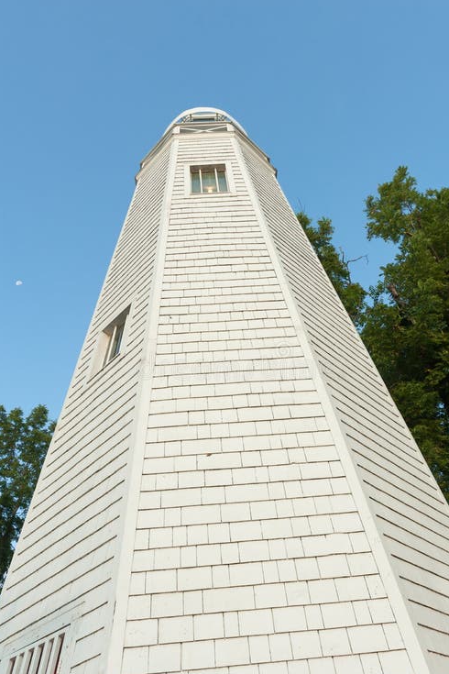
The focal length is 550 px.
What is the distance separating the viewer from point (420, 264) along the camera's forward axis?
51.1 feet

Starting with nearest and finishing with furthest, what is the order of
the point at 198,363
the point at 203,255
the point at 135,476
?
the point at 135,476 → the point at 198,363 → the point at 203,255

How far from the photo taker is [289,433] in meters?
4.97

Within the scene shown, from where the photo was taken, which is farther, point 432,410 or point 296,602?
point 432,410

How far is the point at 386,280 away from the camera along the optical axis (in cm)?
1634

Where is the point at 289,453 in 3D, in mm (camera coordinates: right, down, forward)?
(565, 1019, 4794)

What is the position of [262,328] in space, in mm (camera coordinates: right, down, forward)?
(423, -90, 6148)

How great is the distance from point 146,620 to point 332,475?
1869 mm

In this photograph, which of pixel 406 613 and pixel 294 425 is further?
pixel 294 425

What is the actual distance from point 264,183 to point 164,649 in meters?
8.81

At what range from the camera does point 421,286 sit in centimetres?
1422

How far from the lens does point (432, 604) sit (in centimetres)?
411

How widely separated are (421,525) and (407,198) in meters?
16.0

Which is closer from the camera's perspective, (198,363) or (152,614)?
(152,614)

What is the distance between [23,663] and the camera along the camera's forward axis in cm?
428

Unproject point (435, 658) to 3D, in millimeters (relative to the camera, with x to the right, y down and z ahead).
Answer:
(1422, 2166, 3603)

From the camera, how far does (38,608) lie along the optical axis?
15.0 ft

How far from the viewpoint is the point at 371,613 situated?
146 inches

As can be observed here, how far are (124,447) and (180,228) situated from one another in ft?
13.0

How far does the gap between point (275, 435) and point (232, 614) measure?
5.42ft

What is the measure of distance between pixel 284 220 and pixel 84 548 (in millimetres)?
6691

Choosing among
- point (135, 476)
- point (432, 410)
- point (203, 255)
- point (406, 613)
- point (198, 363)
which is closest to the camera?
point (406, 613)

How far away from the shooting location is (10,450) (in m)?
20.3
